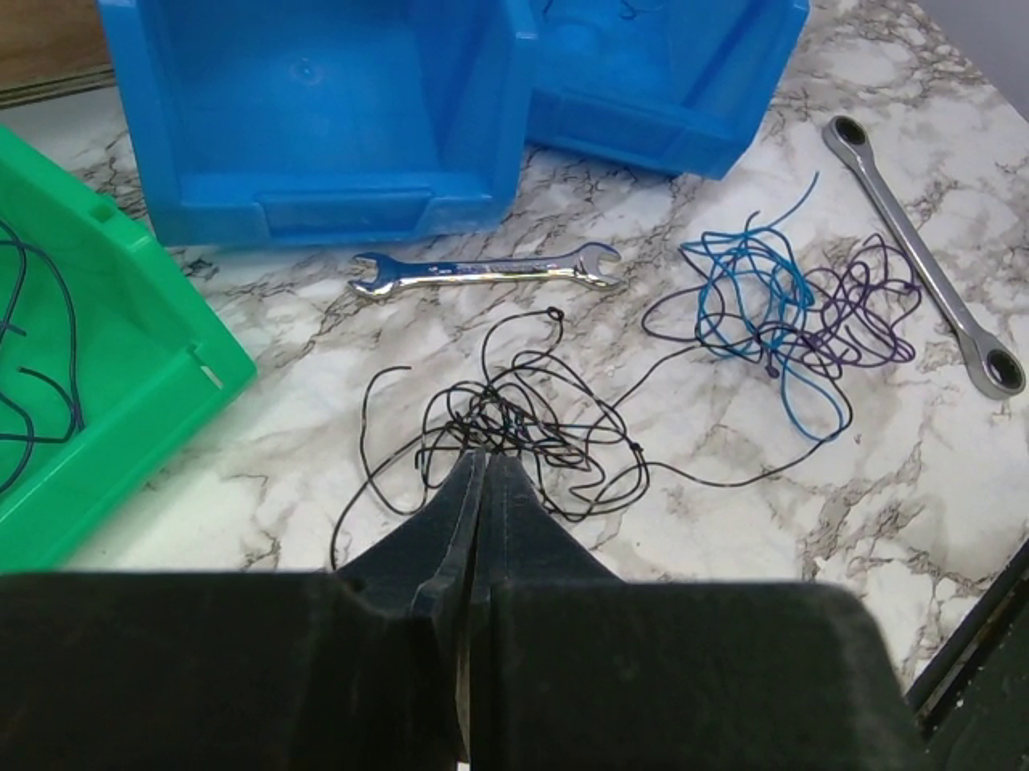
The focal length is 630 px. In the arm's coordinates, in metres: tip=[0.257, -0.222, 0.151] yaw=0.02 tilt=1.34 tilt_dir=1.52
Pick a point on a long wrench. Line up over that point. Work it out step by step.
Long wrench: pixel (918, 251)
Where the gripper would land: (416, 571)
Gap right in the picture ≈ 0.333 m
Gap up in the picture ≈ 0.230 m
Picture right, in the arm's axes = (cos(yaw), sin(yaw)) = (cos(0.02), sin(0.02)) = (1.000, 0.020)
Picture up, in the arm's axes = (-sin(yaw), cos(yaw)) = (-0.020, 1.000)
Move = gap right × picture right + gap up × picture up = 0.333 × (1.000, 0.020) + 0.230 × (-0.020, 1.000) = (0.328, 0.237) m
Target = tip + move = (0.257, -0.222) + (0.328, 0.237) = (0.585, 0.015) m
Length of the move = √(0.328² + 0.237²) = 0.405 m
Lined up to begin with (within 0.02 m)? 0.405 ≥ 0.02, so no
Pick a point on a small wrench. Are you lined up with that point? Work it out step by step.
Small wrench: pixel (481, 270)
Where the gripper would land: (416, 571)
Gap right in the picture ≈ 0.023 m
Gap up in the picture ≈ 0.153 m
Picture right, in the arm's axes = (cos(yaw), sin(yaw)) = (cos(0.02), sin(0.02)) = (1.000, 0.020)
Picture up, in the arm's axes = (-sin(yaw), cos(yaw)) = (-0.020, 1.000)
Move = gap right × picture right + gap up × picture up = 0.023 × (1.000, 0.020) + 0.153 × (-0.020, 1.000) = (0.020, 0.153) m
Target = tip + move = (0.257, -0.222) + (0.020, 0.153) = (0.277, -0.069) m
Length of the move = √(0.020² + 0.153²) = 0.154 m
Lined up (within 0.02 m)? 0.154 ≥ 0.02, so no
